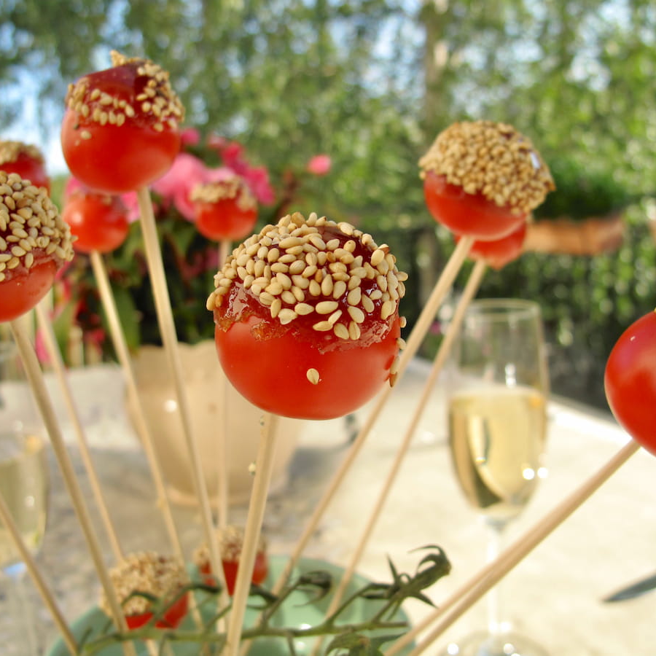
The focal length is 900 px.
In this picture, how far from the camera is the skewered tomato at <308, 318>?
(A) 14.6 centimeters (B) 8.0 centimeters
(A)
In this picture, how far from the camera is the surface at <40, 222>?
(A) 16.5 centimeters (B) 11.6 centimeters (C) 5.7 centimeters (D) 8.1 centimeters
(A)
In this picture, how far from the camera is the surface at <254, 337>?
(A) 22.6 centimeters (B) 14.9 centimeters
(B)
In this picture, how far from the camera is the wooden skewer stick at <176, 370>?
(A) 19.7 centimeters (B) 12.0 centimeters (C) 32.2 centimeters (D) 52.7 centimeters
(A)
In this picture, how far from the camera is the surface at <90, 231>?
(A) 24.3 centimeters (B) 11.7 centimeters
(A)
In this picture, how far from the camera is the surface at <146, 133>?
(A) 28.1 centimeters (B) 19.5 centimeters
(B)
